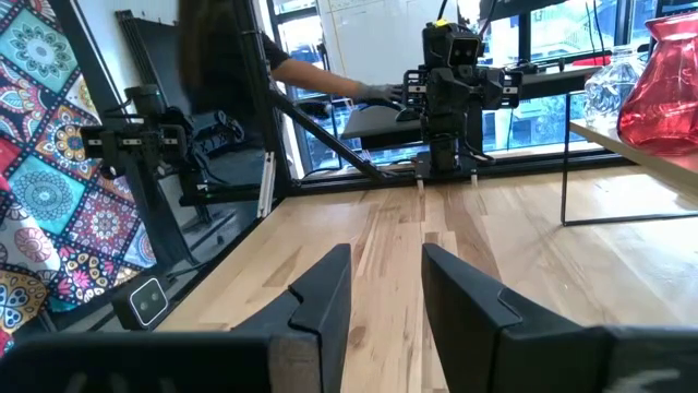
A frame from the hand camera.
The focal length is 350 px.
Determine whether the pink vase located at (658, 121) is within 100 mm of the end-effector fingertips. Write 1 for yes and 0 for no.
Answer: 0
